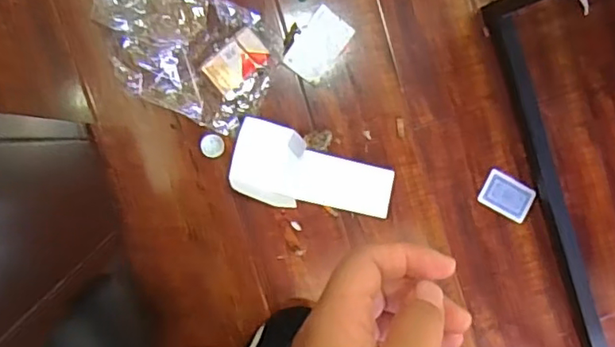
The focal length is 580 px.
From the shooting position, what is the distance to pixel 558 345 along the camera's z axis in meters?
0.917

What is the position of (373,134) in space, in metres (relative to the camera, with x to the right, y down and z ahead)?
(0.098, -0.058, 0.854)

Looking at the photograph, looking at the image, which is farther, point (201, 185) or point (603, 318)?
point (603, 318)

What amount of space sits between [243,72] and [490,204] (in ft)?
1.377

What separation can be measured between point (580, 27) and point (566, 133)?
0.530ft

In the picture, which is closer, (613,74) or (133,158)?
(133,158)

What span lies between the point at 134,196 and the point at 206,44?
23.0 centimetres

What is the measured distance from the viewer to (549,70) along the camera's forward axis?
89.2 centimetres

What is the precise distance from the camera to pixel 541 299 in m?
0.913

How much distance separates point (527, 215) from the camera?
0.895 metres

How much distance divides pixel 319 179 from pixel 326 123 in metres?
0.082

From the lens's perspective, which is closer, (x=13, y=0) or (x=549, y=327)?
(x=13, y=0)

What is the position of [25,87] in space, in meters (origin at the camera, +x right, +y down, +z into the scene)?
(-0.375, -0.113, 0.771)

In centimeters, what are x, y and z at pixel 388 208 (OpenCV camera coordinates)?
(12.0, 5.1, 85.7)

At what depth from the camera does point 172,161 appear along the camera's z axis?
0.799m

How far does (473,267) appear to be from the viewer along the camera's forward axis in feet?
2.900

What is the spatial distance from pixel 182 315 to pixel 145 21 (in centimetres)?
40.2

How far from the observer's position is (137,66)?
29.41 inches

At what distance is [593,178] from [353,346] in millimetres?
820

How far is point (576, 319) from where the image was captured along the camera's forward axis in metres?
0.897

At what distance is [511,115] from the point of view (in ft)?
2.876
